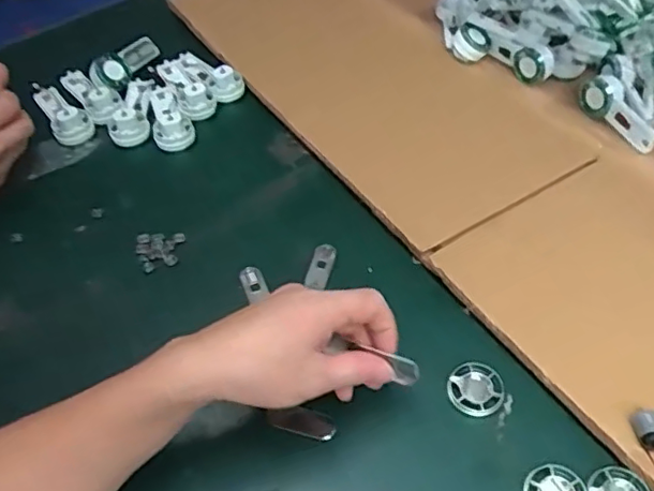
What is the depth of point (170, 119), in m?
0.640
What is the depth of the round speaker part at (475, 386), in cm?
45.9
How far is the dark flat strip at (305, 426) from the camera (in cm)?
44.7
